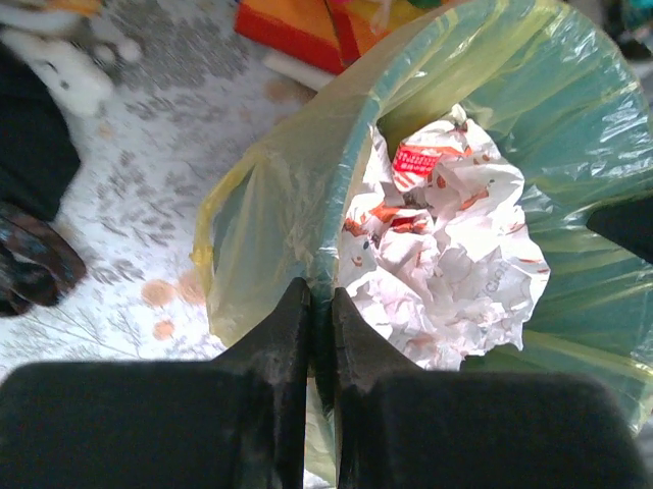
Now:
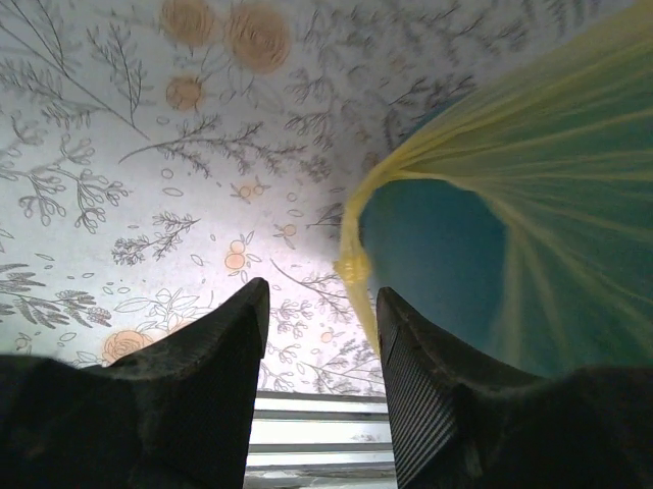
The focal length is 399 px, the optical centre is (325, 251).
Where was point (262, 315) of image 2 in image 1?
on the gripper
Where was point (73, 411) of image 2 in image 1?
on the gripper
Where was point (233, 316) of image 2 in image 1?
on the gripper
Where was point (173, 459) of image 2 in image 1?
on the gripper
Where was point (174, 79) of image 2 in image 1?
[156, 326]
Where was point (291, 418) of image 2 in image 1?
out of view
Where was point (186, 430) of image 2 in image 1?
on the gripper
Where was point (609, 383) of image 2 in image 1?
on the gripper
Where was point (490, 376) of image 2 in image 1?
on the gripper
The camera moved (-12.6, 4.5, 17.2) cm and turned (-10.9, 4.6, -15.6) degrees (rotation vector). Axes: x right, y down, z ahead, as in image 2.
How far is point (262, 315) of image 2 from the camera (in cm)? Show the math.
Same point in image 1: it moves with the camera, so can't triangulate
Depth by eye ≈ 13.7 cm
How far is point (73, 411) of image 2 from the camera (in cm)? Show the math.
Same point in image 1: it moves with the camera, so can't triangulate
Depth by eye ≈ 4.1 cm
